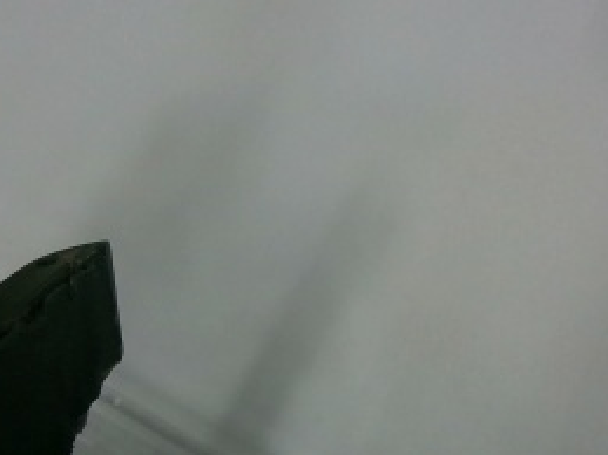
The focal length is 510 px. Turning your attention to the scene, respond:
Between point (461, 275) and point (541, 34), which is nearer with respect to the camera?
point (461, 275)

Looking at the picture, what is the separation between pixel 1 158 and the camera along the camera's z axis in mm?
260

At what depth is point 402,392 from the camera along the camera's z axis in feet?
0.758

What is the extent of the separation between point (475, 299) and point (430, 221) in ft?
0.144

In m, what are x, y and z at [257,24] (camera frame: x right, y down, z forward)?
(-0.025, -0.112, 0.285)

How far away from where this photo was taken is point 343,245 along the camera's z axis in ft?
0.821

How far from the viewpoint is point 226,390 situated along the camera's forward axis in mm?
230

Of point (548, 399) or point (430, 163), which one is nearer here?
point (548, 399)

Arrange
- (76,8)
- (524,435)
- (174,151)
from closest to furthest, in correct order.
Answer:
(524,435) < (174,151) < (76,8)

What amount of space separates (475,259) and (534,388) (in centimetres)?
6.6

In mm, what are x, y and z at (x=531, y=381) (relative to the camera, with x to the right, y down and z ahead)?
(108, 73, 234)

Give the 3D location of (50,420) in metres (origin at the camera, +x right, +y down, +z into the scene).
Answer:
(-0.035, 0.027, 0.070)

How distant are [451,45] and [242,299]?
0.181m

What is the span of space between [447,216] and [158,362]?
156 millimetres

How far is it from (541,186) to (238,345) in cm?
17.4

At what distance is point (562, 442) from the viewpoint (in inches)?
8.91

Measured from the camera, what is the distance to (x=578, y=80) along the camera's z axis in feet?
0.923

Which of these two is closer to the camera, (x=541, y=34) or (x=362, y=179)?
(x=362, y=179)

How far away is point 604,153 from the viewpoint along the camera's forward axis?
0.882 ft

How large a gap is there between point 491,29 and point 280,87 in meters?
0.126

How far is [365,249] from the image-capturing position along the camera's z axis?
0.821 feet

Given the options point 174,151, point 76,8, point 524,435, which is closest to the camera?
point 524,435

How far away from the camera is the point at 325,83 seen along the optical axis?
0.276 m
